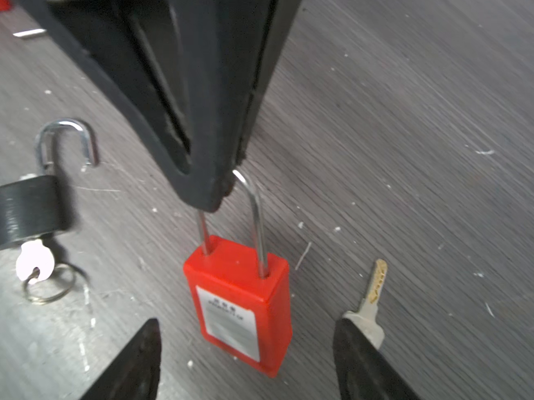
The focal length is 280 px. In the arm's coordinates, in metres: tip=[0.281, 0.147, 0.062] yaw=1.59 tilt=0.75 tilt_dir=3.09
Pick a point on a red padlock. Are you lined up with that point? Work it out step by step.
Red padlock: pixel (239, 305)
Going straight down, the gripper lands at: (246, 326)
Gap right in the picture ≈ -0.003 m
Gap up in the picture ≈ 0.007 m
Picture right, in the arm's axes = (cos(yaw), sin(yaw)) = (cos(1.59), sin(1.59)) = (-0.019, 1.000)
Picture up, in the arm's axes = (-sin(yaw), cos(yaw)) = (-1.000, -0.019)
Move = gap right × picture right + gap up × picture up = -0.003 × (-0.019, 1.000) + 0.007 × (-1.000, -0.019) = (-0.007, -0.003) m
Target = tip + move = (0.281, 0.147) + (-0.007, -0.003) = (0.274, 0.144) m
Length of the move = √((-0.007)² + (-0.003)²) = 0.008 m
Lined up (within 0.02 m)? 0.008 < 0.02, so yes
